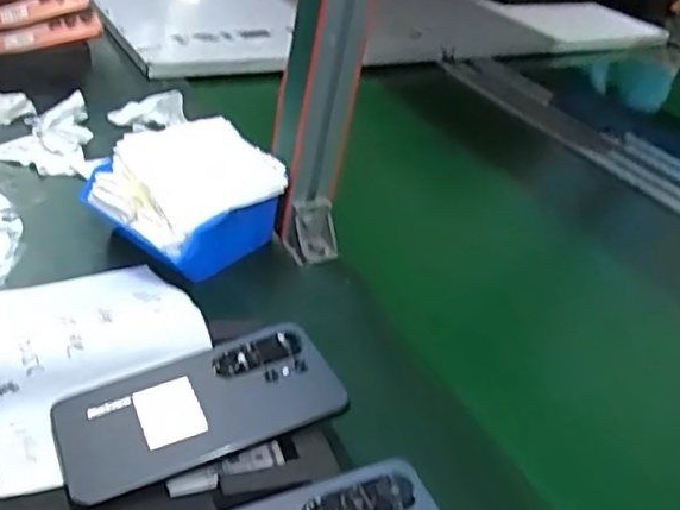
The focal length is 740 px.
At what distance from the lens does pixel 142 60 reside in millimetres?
891

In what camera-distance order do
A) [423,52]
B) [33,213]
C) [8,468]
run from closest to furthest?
1. [8,468]
2. [33,213]
3. [423,52]

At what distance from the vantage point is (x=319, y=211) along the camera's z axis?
0.647 m

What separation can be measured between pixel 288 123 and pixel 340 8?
10.4 cm

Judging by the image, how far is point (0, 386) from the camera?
0.430m

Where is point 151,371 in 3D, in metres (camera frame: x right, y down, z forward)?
(-0.120, 0.074, 0.459)

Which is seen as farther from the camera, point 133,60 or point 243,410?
point 133,60

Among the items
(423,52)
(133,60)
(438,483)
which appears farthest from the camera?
(423,52)

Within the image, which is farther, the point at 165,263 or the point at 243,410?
the point at 165,263

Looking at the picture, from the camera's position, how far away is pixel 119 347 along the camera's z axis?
1.521 ft

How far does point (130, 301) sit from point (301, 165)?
0.193 m

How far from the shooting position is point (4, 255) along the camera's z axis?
0.561 metres

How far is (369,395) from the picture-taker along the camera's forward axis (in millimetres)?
532

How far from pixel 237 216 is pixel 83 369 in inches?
6.79

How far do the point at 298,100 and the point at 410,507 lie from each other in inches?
12.84

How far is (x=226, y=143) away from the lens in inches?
24.88

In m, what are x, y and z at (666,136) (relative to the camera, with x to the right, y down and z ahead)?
(0.553, -0.212, 1.414)

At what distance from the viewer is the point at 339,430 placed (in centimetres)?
50.6

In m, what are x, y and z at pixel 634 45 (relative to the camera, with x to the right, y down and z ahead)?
(0.507, -0.374, 1.411)

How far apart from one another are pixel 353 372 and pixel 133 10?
35.22 inches

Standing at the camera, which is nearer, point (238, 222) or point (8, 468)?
point (8, 468)

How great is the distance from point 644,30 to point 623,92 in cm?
42.7

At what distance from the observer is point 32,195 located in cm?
64.4
